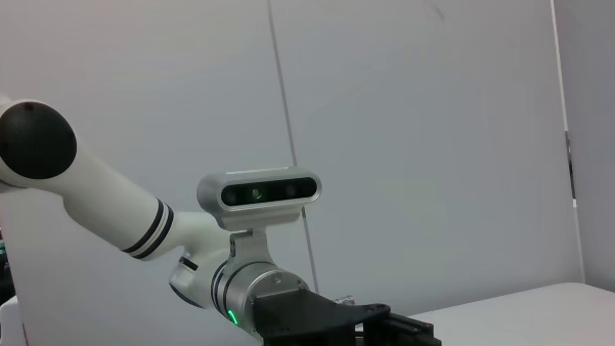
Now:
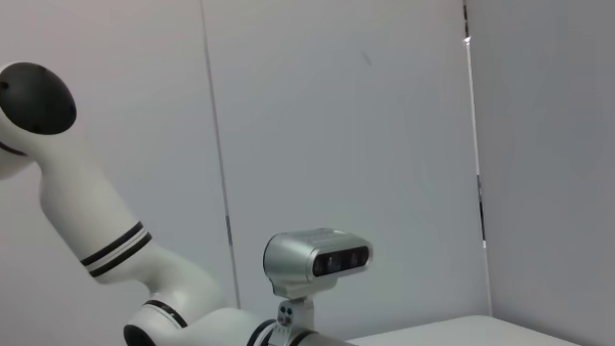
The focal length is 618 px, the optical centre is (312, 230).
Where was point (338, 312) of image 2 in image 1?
[416, 282]
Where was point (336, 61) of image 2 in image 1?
[405, 19]
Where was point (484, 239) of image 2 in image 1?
[574, 197]
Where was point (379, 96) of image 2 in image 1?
[453, 53]
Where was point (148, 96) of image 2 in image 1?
[215, 71]
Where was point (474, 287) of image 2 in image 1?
[563, 251]
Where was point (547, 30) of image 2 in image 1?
out of view
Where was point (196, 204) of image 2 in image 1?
hidden
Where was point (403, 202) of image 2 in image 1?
[483, 164]
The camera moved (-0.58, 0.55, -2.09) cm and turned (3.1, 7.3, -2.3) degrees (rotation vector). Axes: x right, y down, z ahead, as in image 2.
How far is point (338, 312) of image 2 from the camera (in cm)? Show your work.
In image 1: (416, 282)
Lens distortion: small
With the camera's turn undone = (416, 282) rotated by (-3.1, -7.3, 2.3) degrees = (334, 318)
Parallax in y = 318 - 312 = 6 px, too small to triangulate
Depth by eye ~ 93.7 cm
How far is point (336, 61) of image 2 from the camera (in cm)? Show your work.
In image 1: (405, 19)
Lens distortion: small
With the camera's turn undone = (405, 19) rotated by (-3.1, -7.3, 2.3) degrees = (332, 60)
Parallax in x = 332 - 336 = -4 px, too small to triangulate
Depth by eye ~ 90.5 cm
